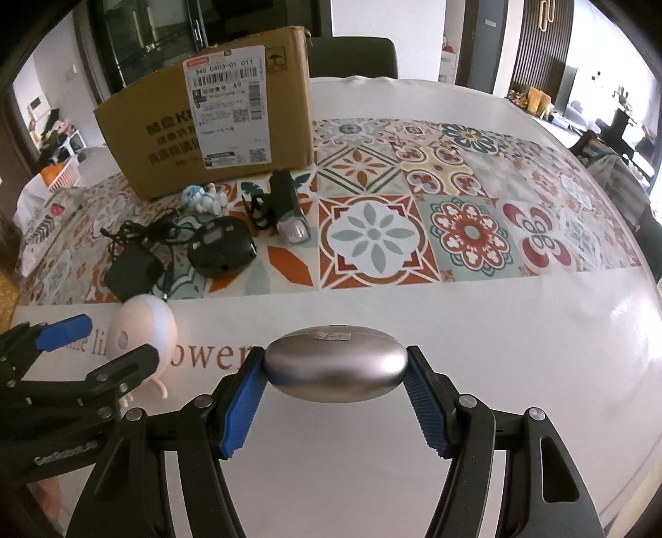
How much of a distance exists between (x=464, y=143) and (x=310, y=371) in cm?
36.1

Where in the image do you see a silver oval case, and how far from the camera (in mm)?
(335, 375), 93 mm

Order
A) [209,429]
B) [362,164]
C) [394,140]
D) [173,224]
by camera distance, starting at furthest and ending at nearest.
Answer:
[394,140], [362,164], [173,224], [209,429]

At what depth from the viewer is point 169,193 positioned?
0.809 feet

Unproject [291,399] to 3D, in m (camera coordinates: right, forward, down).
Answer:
(-0.026, 0.143, 0.070)

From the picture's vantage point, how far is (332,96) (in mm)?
392

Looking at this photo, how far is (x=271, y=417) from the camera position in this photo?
0.450 feet

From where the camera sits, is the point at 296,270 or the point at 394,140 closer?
the point at 296,270

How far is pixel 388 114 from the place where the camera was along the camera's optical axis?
334mm

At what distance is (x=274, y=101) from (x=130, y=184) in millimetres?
202

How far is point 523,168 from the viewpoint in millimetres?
264

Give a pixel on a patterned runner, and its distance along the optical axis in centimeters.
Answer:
[455,215], 21.3 centimeters

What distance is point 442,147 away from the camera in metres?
0.278

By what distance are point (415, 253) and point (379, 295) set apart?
4.9 cm

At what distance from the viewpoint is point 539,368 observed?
0.138 metres

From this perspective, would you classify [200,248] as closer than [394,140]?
Yes

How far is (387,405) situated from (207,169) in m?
0.276

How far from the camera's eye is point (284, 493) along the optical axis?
0.368 feet

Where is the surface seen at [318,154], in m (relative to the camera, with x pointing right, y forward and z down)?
(-0.019, 0.270, -0.153)

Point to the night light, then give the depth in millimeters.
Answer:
(143,331), 134 millimeters
